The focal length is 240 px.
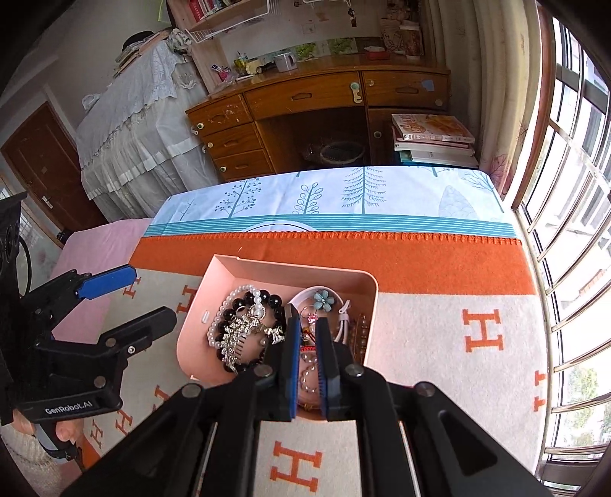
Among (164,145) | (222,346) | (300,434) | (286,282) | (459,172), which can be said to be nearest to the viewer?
(300,434)

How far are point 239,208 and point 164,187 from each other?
1222 mm

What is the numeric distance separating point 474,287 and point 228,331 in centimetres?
26.1

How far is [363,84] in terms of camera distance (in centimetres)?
66.6

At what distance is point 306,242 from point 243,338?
13.8 cm

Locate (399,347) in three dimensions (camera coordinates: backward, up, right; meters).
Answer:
(-0.195, -0.078, 0.087)

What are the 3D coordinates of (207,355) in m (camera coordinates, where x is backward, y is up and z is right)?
(-0.230, -0.103, -0.110)

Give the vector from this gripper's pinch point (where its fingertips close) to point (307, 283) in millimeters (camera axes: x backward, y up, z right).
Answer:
(-106, 17, 0)

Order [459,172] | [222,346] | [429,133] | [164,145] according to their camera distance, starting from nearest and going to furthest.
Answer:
[222,346] → [459,172] → [429,133] → [164,145]

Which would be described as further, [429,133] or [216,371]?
[429,133]

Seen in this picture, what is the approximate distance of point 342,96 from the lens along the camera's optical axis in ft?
2.406

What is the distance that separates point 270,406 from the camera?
0.069 meters

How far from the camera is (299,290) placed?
0.816 ft

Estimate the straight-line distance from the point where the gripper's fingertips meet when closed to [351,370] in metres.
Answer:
0.053

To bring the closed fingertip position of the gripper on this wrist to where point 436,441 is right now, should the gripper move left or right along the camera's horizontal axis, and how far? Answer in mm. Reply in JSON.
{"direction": "right", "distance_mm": 34}

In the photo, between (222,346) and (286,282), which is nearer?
(222,346)

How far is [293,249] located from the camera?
11.37 inches

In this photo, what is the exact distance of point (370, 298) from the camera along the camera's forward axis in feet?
0.668

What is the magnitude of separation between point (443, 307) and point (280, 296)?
172 millimetres

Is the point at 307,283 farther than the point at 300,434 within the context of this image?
Yes

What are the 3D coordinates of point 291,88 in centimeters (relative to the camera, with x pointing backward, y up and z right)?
(-74.3, 69.6, -6.0)

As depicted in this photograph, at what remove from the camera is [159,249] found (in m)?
0.372

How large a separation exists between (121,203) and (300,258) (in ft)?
6.221

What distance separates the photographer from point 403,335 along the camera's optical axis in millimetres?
199

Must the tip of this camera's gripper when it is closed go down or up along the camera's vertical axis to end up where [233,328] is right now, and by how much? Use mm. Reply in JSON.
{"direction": "down", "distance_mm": 28}

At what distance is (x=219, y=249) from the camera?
325mm

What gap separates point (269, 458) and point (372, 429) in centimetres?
18.4
